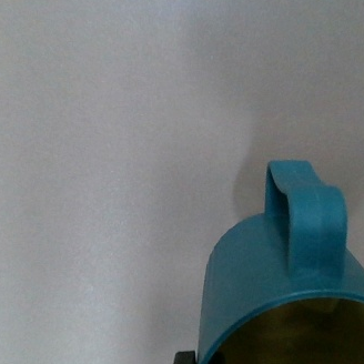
How far back from the lens is the surface at <153, 95>? Use a full sentence.
From where the picture was taken, the surface at <153, 95> is about 25 centimeters away.

How far back from the lens is the dark teal cup at <314, 315>? Use a full sentence.
From where the picture was taken, the dark teal cup at <314, 315> is about 21 centimeters away.

How far back from the lens is the surface at <278, 336>? Use a full sentence.
From where the picture was taken, the surface at <278, 336> is about 21 centimeters away.

How far back from the lens is the surface at <69, 111>? Use a full sentence.
From where the picture was taken, the surface at <69, 111> is about 26 centimeters away.

How far back from the lens is the surface at <237, 295>? Use a full sentence.
From where the picture was taken, the surface at <237, 295> is about 14 centimeters away.

How far back from the lens is the surface at <347, 172>? Use a full sentence.
From where the picture was taken, the surface at <347, 172> is about 25 centimeters away.

Give me the depth of the surface at <240, 28>. Tell me briefly.
The surface at <240, 28> sits 24 centimeters from the camera.

Guess how far the surface at <349, 278> is from the lens. Use a full sentence.
As far as I can tell, the surface at <349, 278> is 13 centimeters from the camera.

